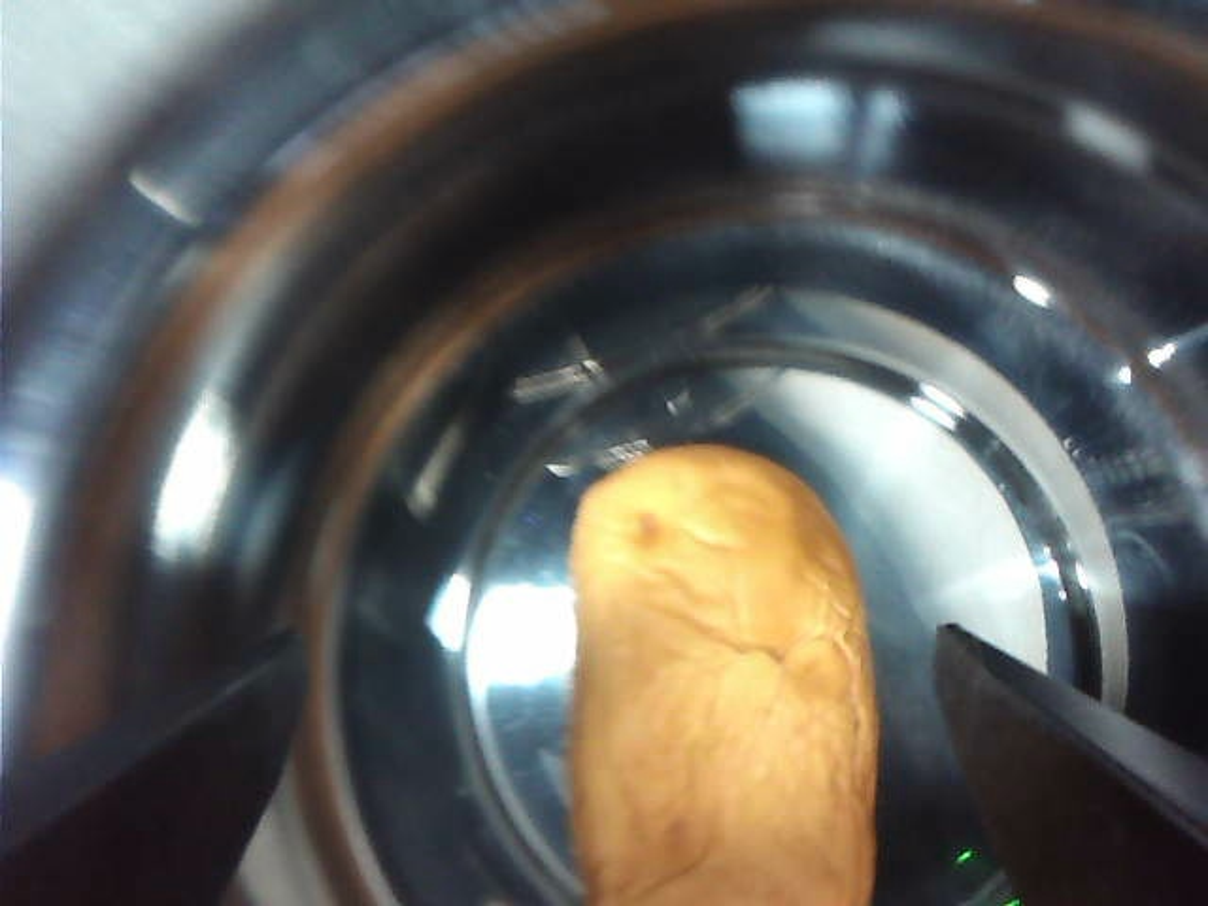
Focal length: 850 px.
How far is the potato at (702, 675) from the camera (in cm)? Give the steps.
Actual size ≈ 4.4 cm
Edges: (576, 675), (871, 675)
Size in the image = 871 - 576 = 295 px
Depth = focal length · actual size / size in the image = 850 · 4.4 / 295 = 12.7 cm
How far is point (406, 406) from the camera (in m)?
0.179
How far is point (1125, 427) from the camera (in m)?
0.160
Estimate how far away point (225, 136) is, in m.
0.133
